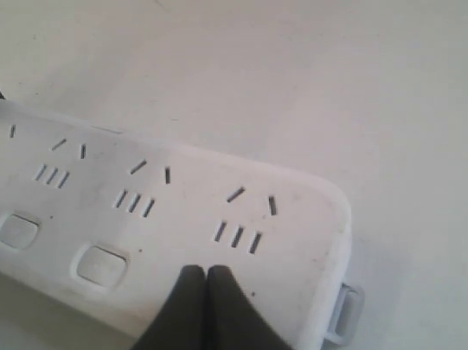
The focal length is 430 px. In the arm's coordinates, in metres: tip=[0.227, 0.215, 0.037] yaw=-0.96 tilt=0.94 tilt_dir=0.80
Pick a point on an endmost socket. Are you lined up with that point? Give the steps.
Endmost socket: pixel (246, 226)
Spot straight below the gripper: (217, 332)
Error right in the picture: about 0.016 m
Error up in the picture: about 0.021 m
Picture right, in the arm's axes = (cos(yaw), sin(yaw)) = (cos(-0.96), sin(-0.96)) = (0.574, -0.819)
Picture up, in the arm's axes = (-sin(yaw), cos(yaw)) = (0.819, 0.574)
Move = error right * picture right + error up * picture up = 0.016 * (0.574, -0.819) + 0.021 * (0.819, 0.574) = (0.026, -0.001) m
Target = tip + move = (0.227, 0.215) + (0.026, -0.001) = (0.253, 0.214) m
Distance to move = sqrt(0.026^2 + (-0.001)^2) = 0.026 m
Lined up (within 0.02 m)? 0.026 >= 0.02, so no
